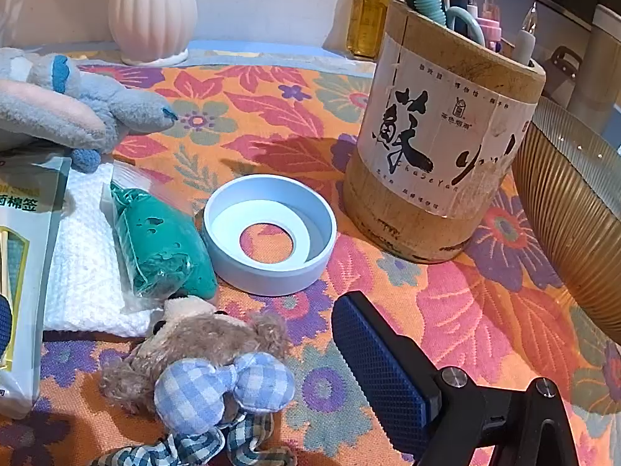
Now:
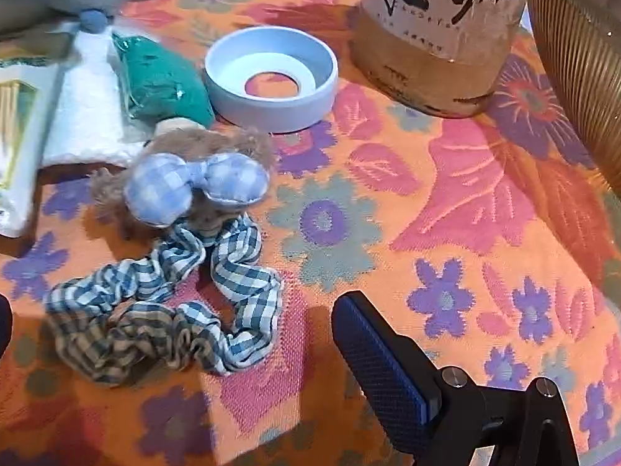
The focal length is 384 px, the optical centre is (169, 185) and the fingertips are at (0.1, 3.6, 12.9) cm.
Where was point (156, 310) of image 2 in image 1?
out of view
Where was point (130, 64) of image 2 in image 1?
[133, 226]
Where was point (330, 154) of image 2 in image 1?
[327, 318]
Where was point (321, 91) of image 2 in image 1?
[322, 257]
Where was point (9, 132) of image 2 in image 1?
[0, 290]
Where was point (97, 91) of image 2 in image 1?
[93, 249]
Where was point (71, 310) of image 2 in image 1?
out of view
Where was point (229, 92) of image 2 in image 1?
[231, 257]
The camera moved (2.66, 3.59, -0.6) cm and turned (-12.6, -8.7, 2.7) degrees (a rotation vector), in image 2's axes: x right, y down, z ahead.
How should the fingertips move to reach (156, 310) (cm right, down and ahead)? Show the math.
Match in image 1: out of view, so can't triangulate
Estimated depth ≈ 11.4 cm
Right of the camera ≈ -0.4 cm
Down from the camera ≈ 3.9 cm
From the fingertips = (right, down, depth) - fingertips = (-0.4, 3.9, 11.4) - (0.1, 3.6, 12.9) = (-0.5, 0.3, -1.5) cm
Between the fingers? yes
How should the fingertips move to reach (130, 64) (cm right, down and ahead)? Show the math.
Match in image 1: (133, 226)
Lens distortion: too large to triangulate
Estimated depth ≈ 16.4 cm
Right of the camera ≈ -1.7 cm
Down from the camera ≈ -5.4 cm
From the fingertips = (right, down, depth) - fingertips = (-1.7, -5.4, 16.4) - (0.1, 3.6, 12.9) = (-1.8, -9.0, 3.5) cm
Between the fingers? no
